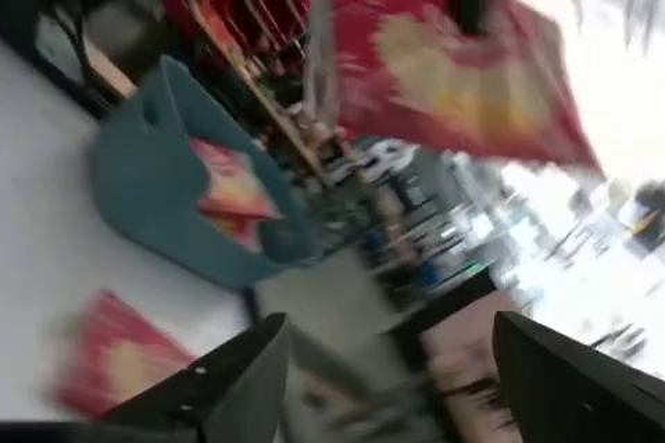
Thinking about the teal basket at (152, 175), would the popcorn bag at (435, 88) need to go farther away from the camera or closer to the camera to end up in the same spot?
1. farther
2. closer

1

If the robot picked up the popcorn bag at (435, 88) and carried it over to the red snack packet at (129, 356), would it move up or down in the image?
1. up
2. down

2

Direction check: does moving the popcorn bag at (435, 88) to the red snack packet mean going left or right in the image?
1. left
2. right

1

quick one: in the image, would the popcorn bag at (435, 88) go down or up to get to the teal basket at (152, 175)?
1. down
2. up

1

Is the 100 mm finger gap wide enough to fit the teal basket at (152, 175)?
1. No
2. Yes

1

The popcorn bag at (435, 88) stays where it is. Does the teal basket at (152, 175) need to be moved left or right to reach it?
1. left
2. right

2

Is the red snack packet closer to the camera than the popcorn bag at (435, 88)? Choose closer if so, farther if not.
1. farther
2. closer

1

